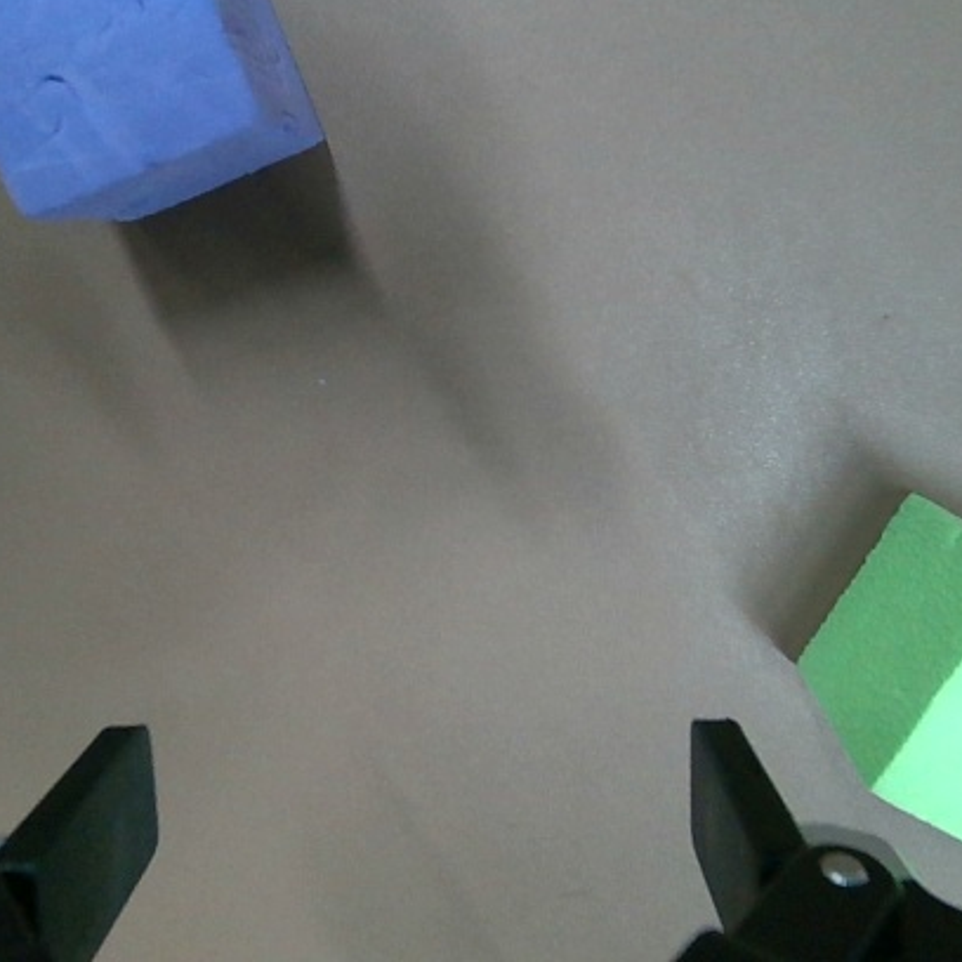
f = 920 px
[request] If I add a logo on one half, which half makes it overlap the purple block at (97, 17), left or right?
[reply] Left
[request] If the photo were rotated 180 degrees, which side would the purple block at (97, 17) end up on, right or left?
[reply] Right
